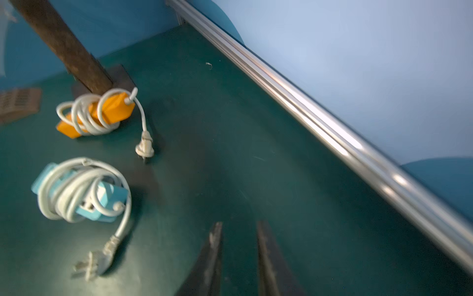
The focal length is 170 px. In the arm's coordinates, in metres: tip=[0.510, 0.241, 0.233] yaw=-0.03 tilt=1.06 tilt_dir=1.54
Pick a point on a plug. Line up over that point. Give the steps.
Plug: pixel (92, 267)
Spot straight below the gripper: (234, 252)
Error right in the image ~ -0.206 m
Error up in the image ~ -0.022 m
Image right, in the arm's axes = (cos(yaw), sin(yaw)) = (cos(-0.03), sin(-0.03)) = (1.000, -0.030)
Image up, in the arm's axes = (-sin(yaw), cos(yaw)) = (0.030, 1.000)
Move = error right * image right + error up * image up = -0.206 * (1.000, -0.030) + (-0.022) * (0.030, 1.000) = (-0.207, -0.016) m
Target = tip + move = (0.510, 0.241) + (-0.207, -0.016) = (0.303, 0.225) m
Length of the move = sqrt((-0.207)**2 + (-0.016)**2) = 0.208 m
Lined up to begin with (within 0.02 m)? 0.208 >= 0.02, so no
